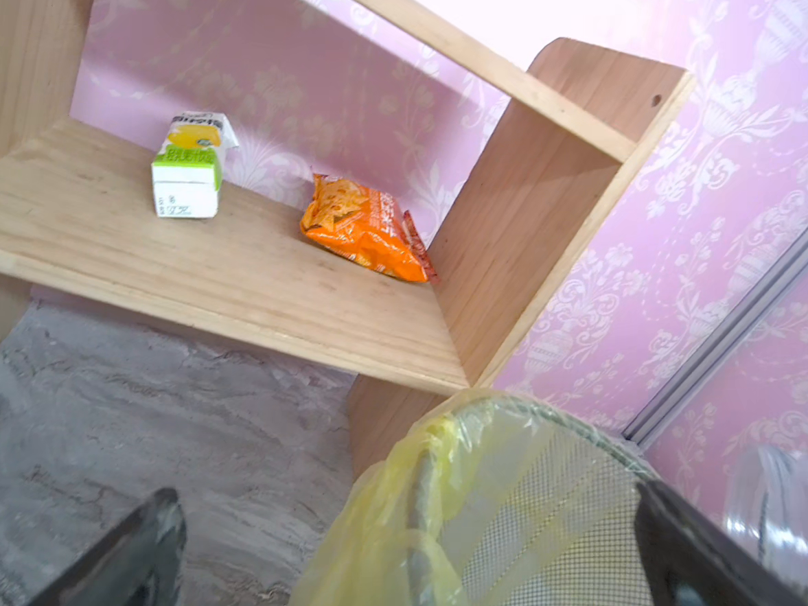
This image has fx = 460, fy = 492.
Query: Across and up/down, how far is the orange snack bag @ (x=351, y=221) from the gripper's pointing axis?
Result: left by 0.057 meters / down by 0.089 meters
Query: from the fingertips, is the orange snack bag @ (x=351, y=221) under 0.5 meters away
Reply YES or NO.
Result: YES
